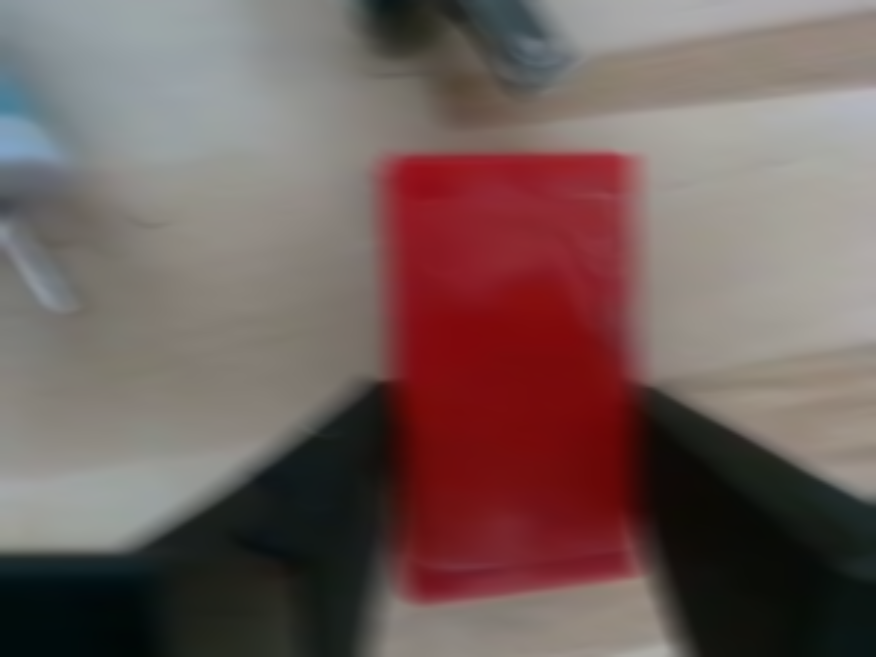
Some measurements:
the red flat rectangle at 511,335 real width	3.3cm
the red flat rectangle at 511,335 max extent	6.0cm
